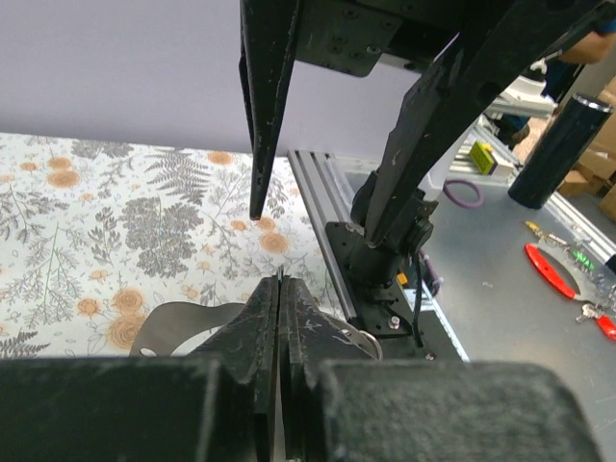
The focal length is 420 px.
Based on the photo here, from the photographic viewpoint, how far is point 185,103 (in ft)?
2.20

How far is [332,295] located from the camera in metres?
0.51

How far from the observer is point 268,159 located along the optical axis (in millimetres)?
159

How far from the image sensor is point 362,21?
6.28 inches

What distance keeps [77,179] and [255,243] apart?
10.44 inches

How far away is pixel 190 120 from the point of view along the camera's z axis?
0.69 m

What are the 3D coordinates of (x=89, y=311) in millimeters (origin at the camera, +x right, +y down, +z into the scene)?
(-223, 82, 409)

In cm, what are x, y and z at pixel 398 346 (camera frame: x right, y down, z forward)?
(10.2, 13.1, 47.0)

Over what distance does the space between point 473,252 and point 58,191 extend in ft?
2.00

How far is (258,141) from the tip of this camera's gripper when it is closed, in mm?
55

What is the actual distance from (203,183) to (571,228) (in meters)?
0.68

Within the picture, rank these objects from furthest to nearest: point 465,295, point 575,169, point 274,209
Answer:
1. point 575,169
2. point 274,209
3. point 465,295

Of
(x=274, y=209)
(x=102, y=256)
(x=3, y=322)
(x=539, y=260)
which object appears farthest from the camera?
(x=539, y=260)

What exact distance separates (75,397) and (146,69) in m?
0.69

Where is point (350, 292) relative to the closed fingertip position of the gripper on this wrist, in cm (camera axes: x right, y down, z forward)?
(6.1, 5.5, 36.4)

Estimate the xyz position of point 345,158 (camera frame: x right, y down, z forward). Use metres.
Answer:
(0.070, -0.139, 0.797)

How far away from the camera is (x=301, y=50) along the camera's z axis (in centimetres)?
18.4

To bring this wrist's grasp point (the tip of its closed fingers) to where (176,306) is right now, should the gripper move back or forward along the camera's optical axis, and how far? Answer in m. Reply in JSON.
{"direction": "forward", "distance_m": 0.279}

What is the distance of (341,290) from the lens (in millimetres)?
517

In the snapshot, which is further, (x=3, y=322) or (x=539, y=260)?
(x=539, y=260)

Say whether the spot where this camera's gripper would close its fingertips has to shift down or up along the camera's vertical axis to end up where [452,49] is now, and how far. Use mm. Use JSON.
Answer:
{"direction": "up", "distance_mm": 83}

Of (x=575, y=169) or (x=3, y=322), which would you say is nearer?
(x=3, y=322)

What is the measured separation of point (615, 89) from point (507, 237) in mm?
3463

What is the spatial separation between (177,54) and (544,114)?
1181 mm

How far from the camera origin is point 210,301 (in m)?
0.46

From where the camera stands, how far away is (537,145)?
0.79 meters
